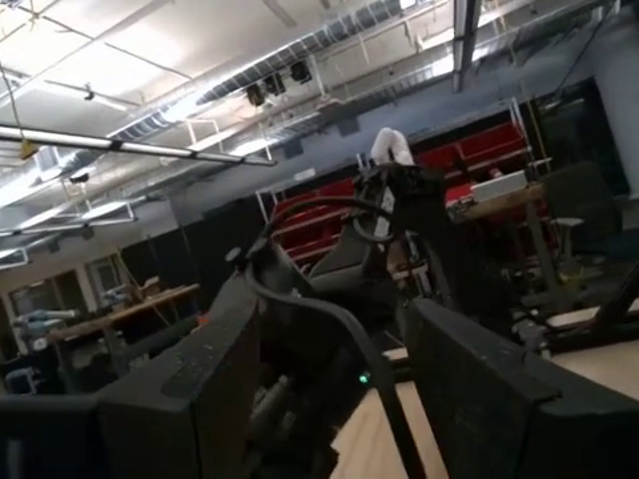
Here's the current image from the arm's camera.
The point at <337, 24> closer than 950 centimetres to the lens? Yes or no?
Yes.
